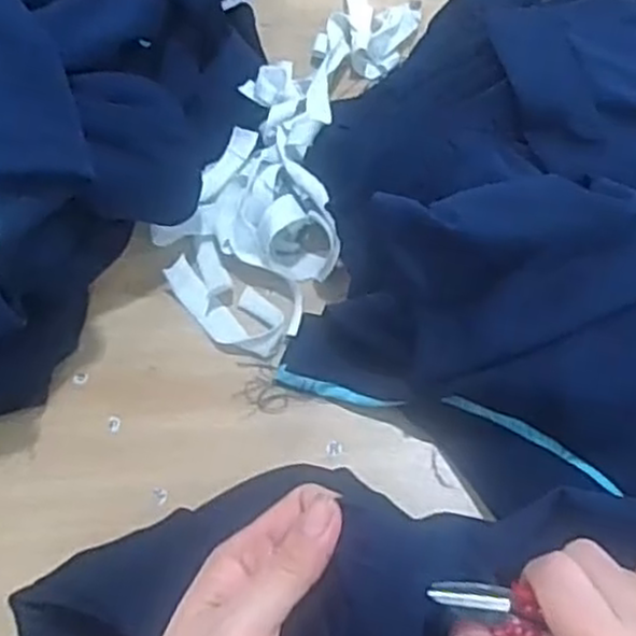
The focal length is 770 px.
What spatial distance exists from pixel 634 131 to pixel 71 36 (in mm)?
362

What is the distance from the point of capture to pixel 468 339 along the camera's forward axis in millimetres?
487

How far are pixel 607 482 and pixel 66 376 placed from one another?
37.5 centimetres

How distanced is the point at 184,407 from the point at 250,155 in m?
0.20

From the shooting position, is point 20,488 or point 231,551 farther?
point 20,488

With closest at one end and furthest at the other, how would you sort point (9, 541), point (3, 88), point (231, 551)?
1. point (231, 551)
2. point (3, 88)
3. point (9, 541)

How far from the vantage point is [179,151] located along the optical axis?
0.53m

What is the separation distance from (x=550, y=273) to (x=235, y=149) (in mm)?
285

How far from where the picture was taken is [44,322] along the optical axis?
55.9 centimetres

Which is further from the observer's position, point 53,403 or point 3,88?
point 53,403

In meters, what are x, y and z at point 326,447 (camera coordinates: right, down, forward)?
(0.008, 0.084, 0.540)

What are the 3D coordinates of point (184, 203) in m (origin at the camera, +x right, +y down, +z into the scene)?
(-0.094, -0.084, 0.558)

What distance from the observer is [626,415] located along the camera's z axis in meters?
0.45

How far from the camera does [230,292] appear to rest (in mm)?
597

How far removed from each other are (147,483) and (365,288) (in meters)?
0.19

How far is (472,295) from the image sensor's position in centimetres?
47.1

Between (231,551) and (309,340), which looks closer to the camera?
(231,551)

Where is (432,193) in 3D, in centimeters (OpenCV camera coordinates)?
(7.5, -8.3, 49.3)

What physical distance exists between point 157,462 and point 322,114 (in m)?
0.29

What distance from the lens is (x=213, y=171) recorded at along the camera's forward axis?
2.022 ft

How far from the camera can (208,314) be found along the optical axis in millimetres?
592

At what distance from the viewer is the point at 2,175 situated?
435 millimetres

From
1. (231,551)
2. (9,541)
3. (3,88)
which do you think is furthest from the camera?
(9,541)
